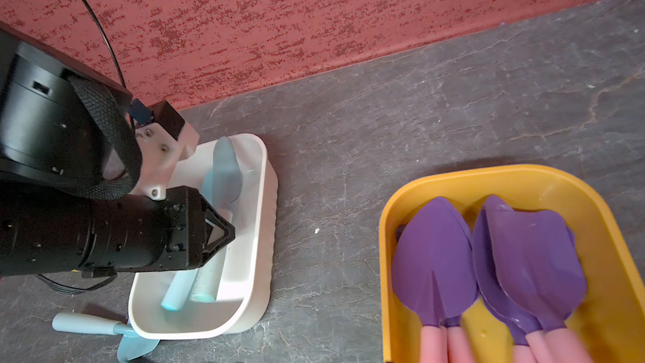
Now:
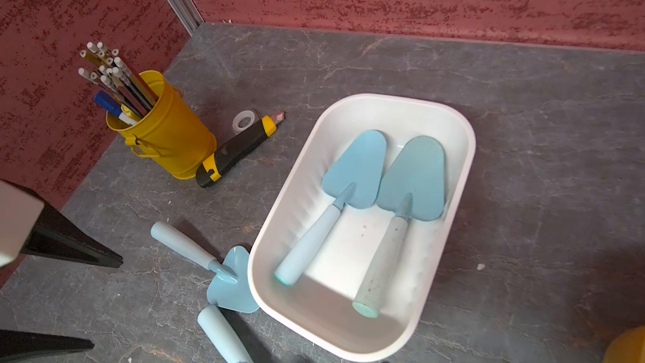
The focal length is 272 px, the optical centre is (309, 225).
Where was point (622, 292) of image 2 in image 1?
hidden
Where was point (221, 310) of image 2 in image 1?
[132, 362]
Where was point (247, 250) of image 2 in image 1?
hidden
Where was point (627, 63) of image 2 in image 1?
[369, 66]
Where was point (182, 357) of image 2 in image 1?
out of view
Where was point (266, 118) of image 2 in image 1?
hidden
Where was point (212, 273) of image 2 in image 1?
[119, 336]
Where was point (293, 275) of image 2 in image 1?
[178, 300]
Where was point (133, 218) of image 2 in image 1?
[39, 326]
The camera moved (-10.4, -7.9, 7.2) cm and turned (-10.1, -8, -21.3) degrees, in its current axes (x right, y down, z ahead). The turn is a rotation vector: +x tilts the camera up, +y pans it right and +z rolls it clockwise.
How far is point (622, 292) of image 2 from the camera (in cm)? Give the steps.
In image 1: hidden, so can't triangulate
Depth by eye ≈ 22.9 cm
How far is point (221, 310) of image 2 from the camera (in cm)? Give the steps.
In image 1: (132, 362)
Lens distortion: small, but non-square pixels can throw off triangulation
Depth by eye ≈ 33.4 cm
